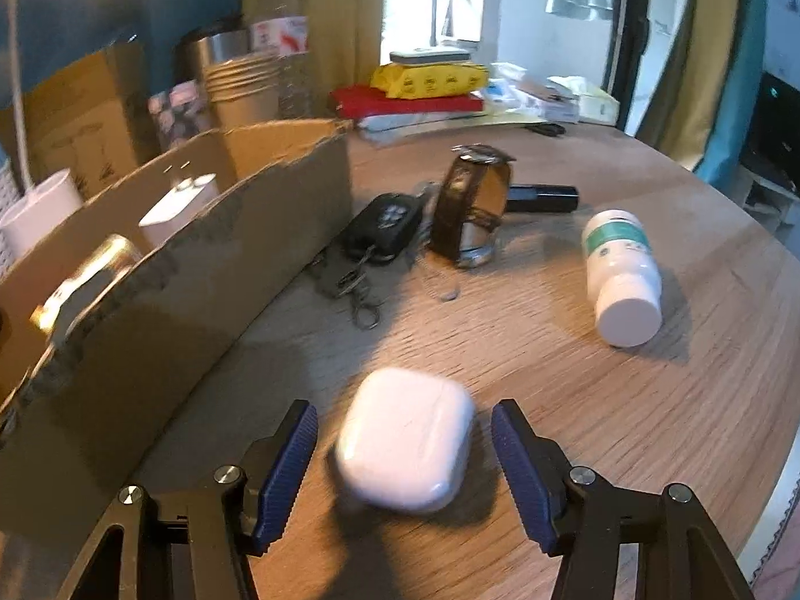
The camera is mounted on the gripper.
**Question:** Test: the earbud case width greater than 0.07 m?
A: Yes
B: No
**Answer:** B

